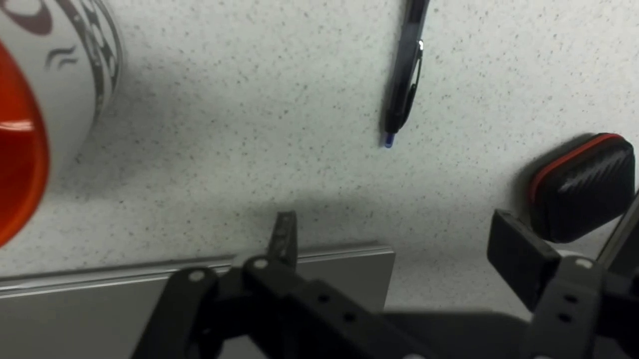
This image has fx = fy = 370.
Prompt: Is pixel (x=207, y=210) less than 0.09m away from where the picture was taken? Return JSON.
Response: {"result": false}

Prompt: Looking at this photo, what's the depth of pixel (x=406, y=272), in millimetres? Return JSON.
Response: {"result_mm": 284}

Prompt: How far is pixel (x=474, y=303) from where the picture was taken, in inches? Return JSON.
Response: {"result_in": 12.9}

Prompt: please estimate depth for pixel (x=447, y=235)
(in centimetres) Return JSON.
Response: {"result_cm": 27.5}

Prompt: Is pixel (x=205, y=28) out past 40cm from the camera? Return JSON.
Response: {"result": false}

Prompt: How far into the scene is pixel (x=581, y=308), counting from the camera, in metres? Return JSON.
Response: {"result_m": 0.088}

